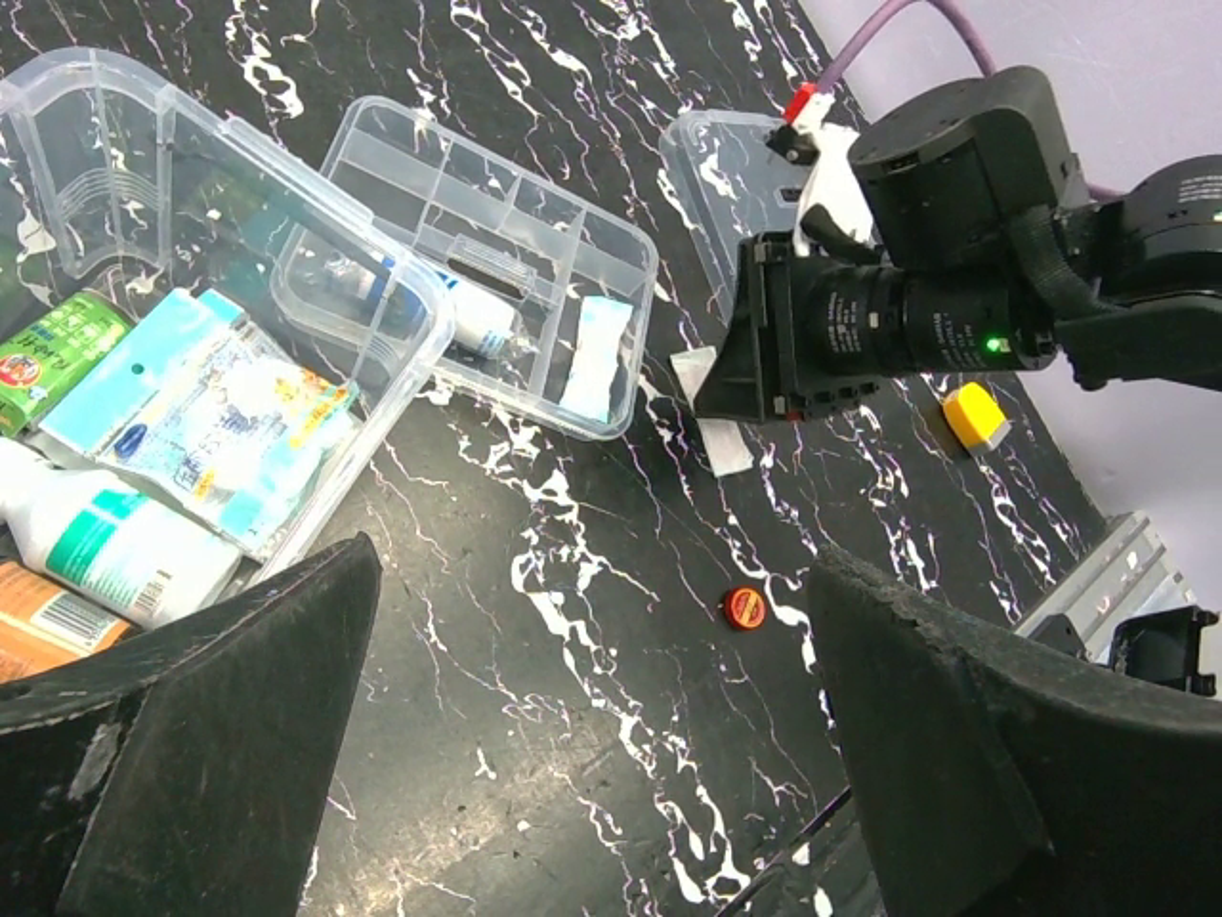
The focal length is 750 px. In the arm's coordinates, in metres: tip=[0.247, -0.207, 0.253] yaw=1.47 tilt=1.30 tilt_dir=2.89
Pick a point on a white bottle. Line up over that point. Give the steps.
White bottle: at (86, 530)
Going straight down, the gripper lands at: (348, 678)
Error right in the picture ~ -0.110 m
Error up in the picture ~ 0.042 m
Picture right, in the arm's axes = (cos(yaw), sin(yaw)) = (cos(1.47), sin(1.47)) = (0.101, 0.995)
Picture up, in the arm's axes = (-sin(yaw), cos(yaw)) = (-0.995, 0.101)
Move = error right * picture right + error up * picture up = -0.110 * (0.101, 0.995) + 0.042 * (-0.995, 0.101) = (-0.053, -0.105) m
Target = tip + move = (0.247, -0.207) + (-0.053, -0.105) = (0.194, -0.312) m
Length of the move = sqrt((-0.053)**2 + (-0.105)**2) = 0.118 m
Lined up before moving (within 0.02 m)? 0.118 >= 0.02, so no
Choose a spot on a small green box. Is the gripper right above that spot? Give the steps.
Small green box: at (52, 354)
Going straight down, the gripper lands at: (348, 678)
Error right in the picture ~ -0.141 m
Error up in the picture ~ 0.118 m
Picture right, in the arm's axes = (cos(yaw), sin(yaw)) = (cos(1.47), sin(1.47)) = (0.101, 0.995)
Picture up, in the arm's axes = (-sin(yaw), cos(yaw)) = (-0.995, 0.101)
Move = error right * picture right + error up * picture up = -0.141 * (0.101, 0.995) + 0.118 * (-0.995, 0.101) = (-0.132, -0.128) m
Target = tip + move = (0.247, -0.207) + (-0.132, -0.128) = (0.115, -0.335) m
Length of the move = sqrt((-0.132)**2 + (-0.128)**2) = 0.184 m
Lined up (within 0.02 m)? 0.184 >= 0.02, so no
